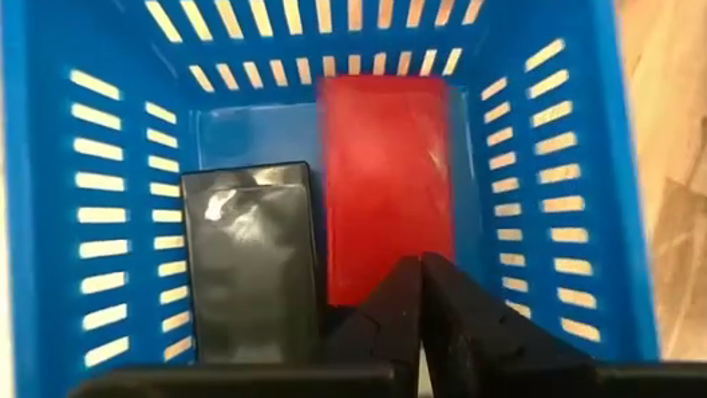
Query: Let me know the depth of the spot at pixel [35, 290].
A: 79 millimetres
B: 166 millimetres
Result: A: 79 millimetres
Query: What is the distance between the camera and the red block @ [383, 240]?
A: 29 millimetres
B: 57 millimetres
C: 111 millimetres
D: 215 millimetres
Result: C: 111 millimetres
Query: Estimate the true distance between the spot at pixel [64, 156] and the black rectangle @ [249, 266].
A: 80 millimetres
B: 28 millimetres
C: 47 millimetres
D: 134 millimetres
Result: C: 47 millimetres
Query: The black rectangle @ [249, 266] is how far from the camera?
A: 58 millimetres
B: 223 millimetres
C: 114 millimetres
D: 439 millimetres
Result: C: 114 millimetres
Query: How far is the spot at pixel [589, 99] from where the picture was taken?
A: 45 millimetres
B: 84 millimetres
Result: B: 84 millimetres
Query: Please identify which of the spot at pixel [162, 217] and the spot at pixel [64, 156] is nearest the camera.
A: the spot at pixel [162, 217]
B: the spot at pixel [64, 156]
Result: B: the spot at pixel [64, 156]
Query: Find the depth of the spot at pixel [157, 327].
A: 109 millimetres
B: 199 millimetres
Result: A: 109 millimetres
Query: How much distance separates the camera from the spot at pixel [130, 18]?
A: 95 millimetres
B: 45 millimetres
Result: A: 95 millimetres
